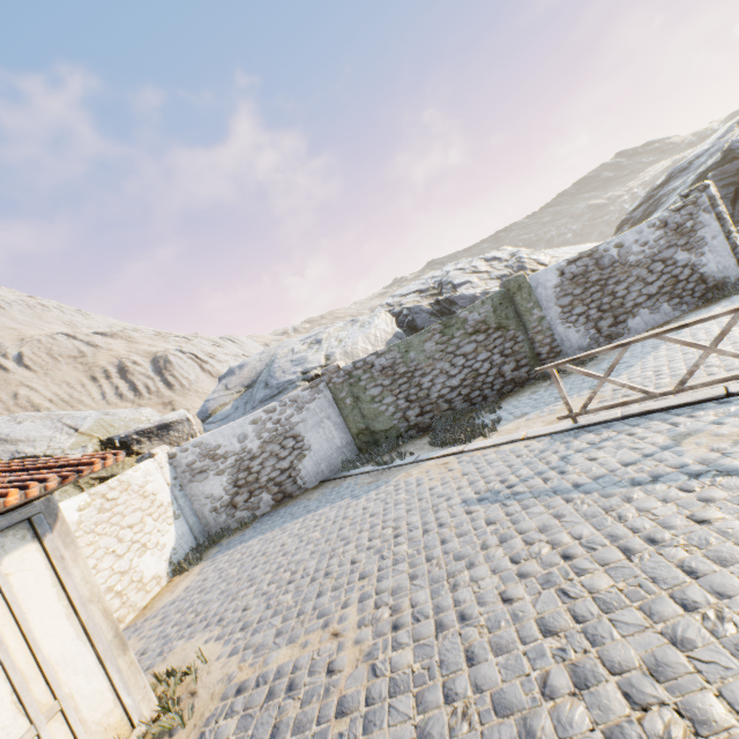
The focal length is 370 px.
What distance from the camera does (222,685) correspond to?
4.50 m

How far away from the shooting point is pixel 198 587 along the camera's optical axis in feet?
26.3

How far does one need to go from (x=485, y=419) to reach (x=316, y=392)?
526 cm

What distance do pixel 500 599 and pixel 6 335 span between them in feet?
204

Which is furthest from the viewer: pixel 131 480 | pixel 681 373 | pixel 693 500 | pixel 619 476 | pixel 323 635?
pixel 131 480

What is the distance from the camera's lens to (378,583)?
502 centimetres

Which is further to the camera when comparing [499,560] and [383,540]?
[383,540]

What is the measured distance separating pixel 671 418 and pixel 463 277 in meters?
15.3

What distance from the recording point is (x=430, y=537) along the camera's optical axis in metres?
5.54

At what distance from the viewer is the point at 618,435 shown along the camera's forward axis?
583cm

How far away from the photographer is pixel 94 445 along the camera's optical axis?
11.5 metres

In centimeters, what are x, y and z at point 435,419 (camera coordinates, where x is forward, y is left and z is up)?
(1172, -211, -159)

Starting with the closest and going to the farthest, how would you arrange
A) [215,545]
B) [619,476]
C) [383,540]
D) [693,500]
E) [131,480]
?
[693,500]
[619,476]
[383,540]
[131,480]
[215,545]

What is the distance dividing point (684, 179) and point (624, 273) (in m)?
19.7

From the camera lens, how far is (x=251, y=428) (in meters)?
11.6

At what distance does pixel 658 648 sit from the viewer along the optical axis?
2650 millimetres

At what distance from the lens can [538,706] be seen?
2.65m

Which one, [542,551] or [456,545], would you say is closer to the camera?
[542,551]

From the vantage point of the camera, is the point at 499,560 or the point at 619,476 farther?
the point at 619,476

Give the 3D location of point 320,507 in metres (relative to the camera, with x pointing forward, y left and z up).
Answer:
(9.38, 1.25, -3.50)

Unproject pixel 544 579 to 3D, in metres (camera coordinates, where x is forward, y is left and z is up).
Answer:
(3.75, -1.78, -2.13)

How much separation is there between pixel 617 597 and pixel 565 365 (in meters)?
4.30

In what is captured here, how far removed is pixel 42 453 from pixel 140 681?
947cm
